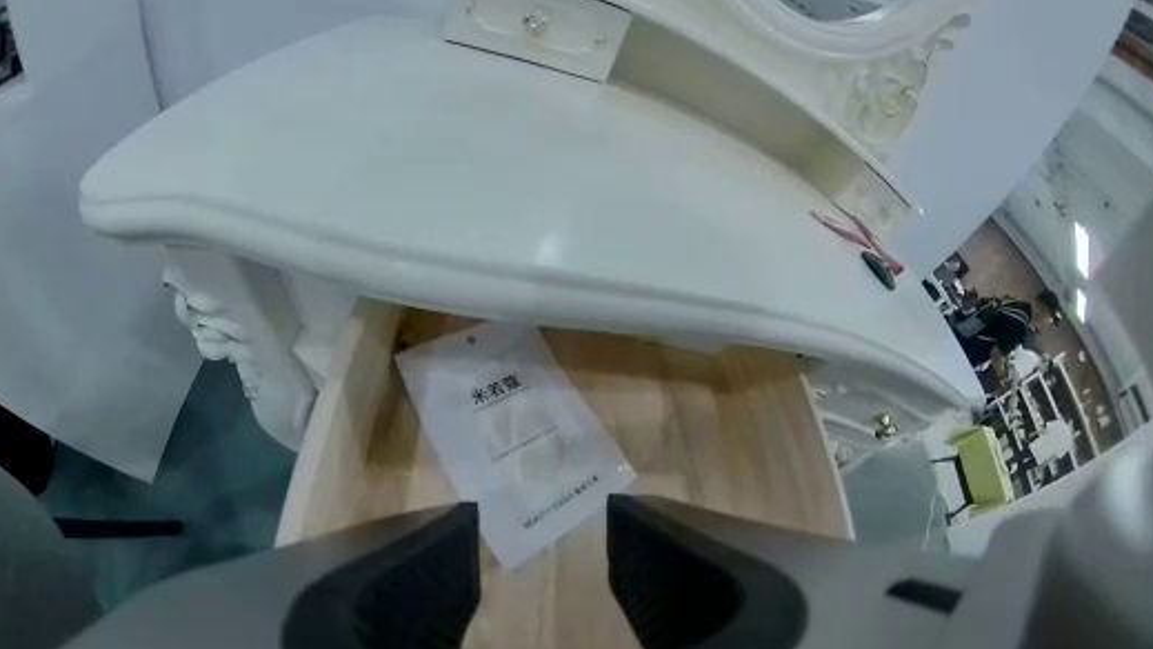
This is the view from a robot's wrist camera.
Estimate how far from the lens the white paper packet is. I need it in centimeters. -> About 21.7 cm from the camera.
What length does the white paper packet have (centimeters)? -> close to 15.7 cm
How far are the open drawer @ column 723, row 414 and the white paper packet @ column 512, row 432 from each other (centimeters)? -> Roughly 19.4 cm.
